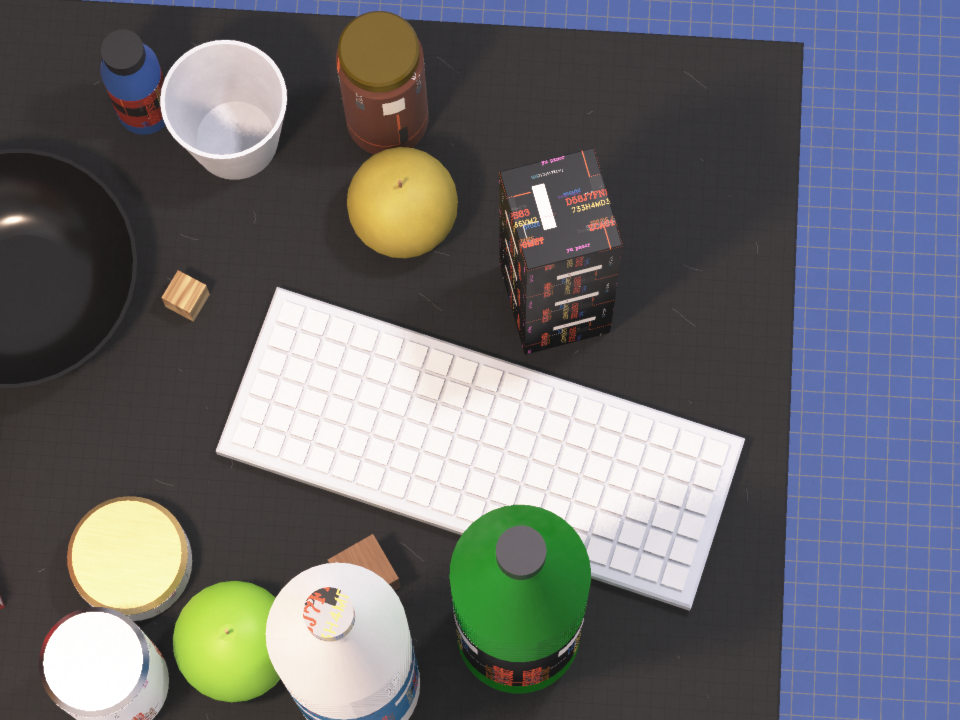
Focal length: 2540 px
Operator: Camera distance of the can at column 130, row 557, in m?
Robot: 1.78 metres
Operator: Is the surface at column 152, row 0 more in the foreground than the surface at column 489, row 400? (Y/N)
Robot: N
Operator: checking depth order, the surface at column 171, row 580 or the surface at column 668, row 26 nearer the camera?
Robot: the surface at column 171, row 580
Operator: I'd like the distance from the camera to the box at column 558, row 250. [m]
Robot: 1.65 metres
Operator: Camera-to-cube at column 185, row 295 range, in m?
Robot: 1.84 metres
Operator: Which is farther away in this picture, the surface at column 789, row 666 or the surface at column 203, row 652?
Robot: the surface at column 789, row 666
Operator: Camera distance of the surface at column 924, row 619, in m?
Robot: 2.75 metres
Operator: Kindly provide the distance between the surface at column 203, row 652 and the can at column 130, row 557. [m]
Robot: 0.10 metres
